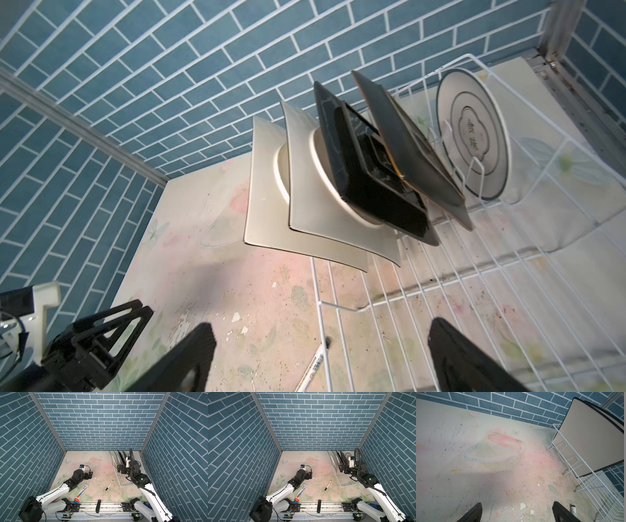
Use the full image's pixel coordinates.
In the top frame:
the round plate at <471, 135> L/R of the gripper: right
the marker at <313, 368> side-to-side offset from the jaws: left: 0.6 centimetres
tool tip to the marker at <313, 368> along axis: 13.7 centimetres
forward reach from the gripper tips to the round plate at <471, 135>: 27.1 centimetres
